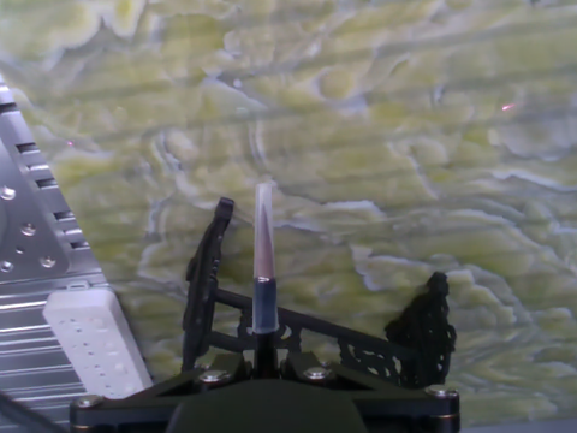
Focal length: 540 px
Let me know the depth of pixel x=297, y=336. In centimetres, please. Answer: roughly 54.6 cm
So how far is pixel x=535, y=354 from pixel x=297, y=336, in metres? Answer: roughly 0.326 m
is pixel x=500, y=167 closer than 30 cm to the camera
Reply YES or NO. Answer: NO
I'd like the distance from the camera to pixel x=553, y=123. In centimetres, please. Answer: roughly 46.9 cm
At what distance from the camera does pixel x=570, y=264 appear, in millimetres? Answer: roughly 578 mm
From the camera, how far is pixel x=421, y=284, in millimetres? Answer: roughly 597 mm
